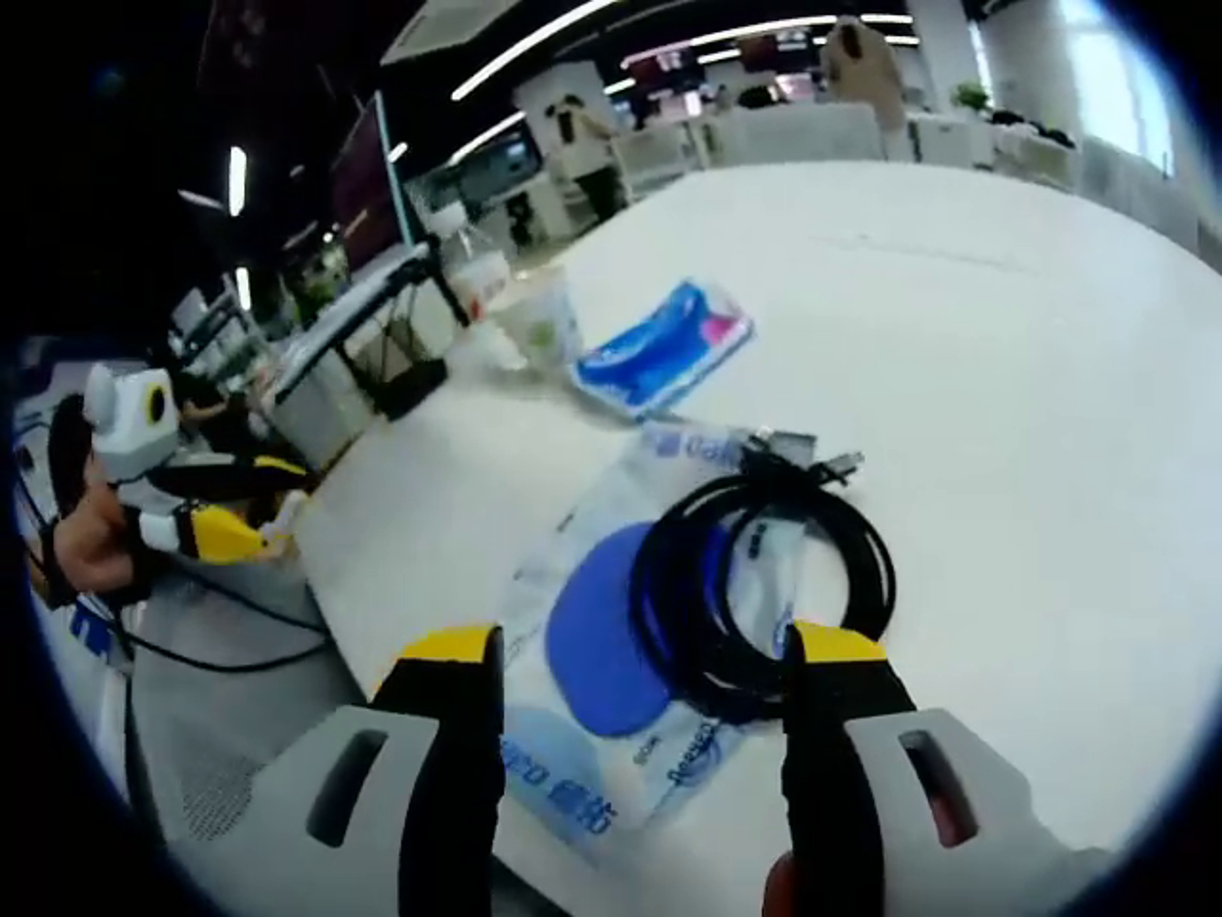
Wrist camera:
Question: What is the position of the blue tissue pack expressed in the camera frame? Axes: x right, y up, z forward. Answer in cm.
Answer: (1.1, 5.9, 28.9)

Question: Could you estimate the x, y, z coordinates of the paper cup relative to the camera? I'd like them in cm, and the axes are x right, y up, z forward.
Answer: (-7.9, 11.0, 30.3)

